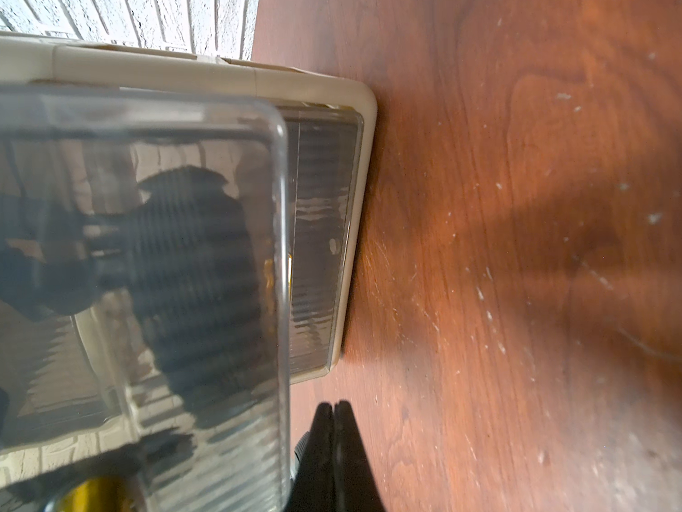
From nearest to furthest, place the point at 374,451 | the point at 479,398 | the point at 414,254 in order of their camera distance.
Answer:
the point at 479,398 < the point at 414,254 < the point at 374,451

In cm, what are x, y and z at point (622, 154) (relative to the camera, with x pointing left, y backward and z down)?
(-6.5, -7.1, -2.2)

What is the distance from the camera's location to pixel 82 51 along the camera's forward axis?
0.090 m

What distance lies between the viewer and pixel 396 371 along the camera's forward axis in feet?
0.578

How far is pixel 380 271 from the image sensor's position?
18.2 centimetres

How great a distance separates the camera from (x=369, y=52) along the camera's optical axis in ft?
0.547

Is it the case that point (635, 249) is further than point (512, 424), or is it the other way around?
point (512, 424)

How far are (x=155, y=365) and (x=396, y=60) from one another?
154 millimetres

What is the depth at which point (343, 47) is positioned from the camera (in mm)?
195

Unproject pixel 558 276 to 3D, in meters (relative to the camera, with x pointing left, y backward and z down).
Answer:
(-0.062, -0.088, 0.005)

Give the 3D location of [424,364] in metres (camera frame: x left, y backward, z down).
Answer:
(-0.041, -0.151, 0.049)

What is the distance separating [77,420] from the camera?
91mm

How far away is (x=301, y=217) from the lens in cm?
16.1

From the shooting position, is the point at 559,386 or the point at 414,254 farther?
the point at 414,254

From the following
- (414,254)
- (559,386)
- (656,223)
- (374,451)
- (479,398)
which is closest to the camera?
(656,223)

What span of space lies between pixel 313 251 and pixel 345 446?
111 mm

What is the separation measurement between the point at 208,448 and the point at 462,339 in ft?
0.339

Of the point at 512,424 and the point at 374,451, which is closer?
the point at 512,424

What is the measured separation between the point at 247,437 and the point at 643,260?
132 millimetres

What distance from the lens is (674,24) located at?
6.1 centimetres

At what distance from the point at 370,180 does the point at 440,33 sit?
0.255 ft

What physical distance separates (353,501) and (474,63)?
124mm

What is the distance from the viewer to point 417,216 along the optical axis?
0.143 m
